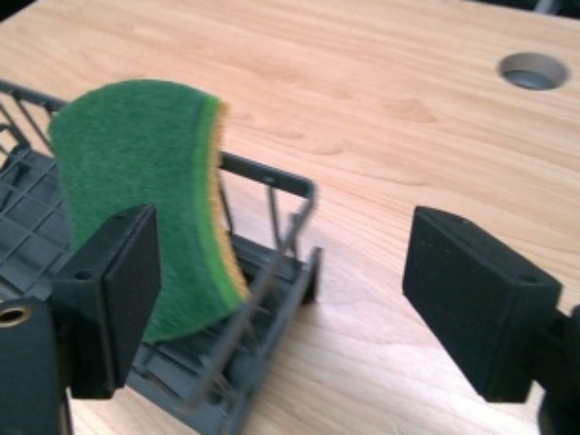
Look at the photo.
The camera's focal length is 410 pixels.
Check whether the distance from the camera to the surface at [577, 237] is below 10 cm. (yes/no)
No.
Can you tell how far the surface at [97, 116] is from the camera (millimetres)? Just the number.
144
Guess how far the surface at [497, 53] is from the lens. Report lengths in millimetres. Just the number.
369
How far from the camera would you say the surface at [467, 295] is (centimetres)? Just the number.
8.2
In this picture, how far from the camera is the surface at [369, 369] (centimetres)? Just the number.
21.9
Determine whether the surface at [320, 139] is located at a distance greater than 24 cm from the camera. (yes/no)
Yes.
